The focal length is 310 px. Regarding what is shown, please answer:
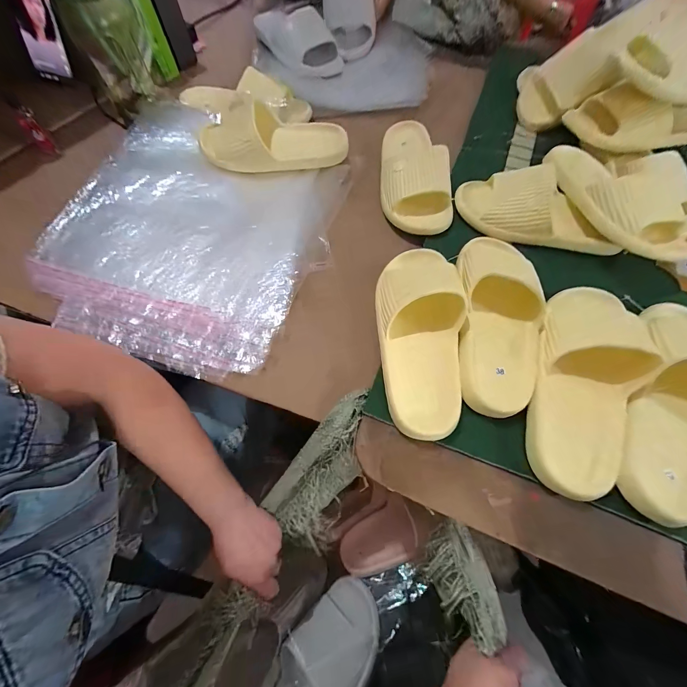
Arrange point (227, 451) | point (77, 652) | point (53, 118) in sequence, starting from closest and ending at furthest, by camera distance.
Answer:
point (77, 652) < point (227, 451) < point (53, 118)

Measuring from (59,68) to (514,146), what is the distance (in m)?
0.89

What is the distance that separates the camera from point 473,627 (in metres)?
0.39

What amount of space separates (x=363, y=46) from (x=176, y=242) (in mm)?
603

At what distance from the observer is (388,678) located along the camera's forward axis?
1.624 ft

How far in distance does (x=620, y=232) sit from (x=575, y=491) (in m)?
0.33

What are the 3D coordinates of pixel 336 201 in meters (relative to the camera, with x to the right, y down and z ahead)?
(-0.011, -0.217, 0.467)

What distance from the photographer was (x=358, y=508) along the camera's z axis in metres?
0.62

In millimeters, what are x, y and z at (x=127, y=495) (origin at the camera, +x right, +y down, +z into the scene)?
(-274, 192, 387)

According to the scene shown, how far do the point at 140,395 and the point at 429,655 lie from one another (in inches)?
24.11

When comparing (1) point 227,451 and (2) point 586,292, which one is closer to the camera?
(2) point 586,292

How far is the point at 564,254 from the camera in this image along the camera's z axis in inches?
17.97

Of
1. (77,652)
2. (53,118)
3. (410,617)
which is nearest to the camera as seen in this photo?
(77,652)

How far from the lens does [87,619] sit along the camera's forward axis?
202 mm

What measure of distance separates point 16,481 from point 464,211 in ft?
1.79

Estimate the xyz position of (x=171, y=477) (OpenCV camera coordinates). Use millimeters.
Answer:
(-205, 159, 364)

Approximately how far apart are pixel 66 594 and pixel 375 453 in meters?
0.26

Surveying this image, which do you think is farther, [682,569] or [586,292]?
[586,292]

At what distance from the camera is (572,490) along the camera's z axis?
309mm

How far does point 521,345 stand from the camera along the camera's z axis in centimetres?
36.9

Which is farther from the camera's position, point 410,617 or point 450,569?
point 410,617

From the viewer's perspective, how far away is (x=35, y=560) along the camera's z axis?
19.4cm

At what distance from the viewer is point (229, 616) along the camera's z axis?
35.7cm
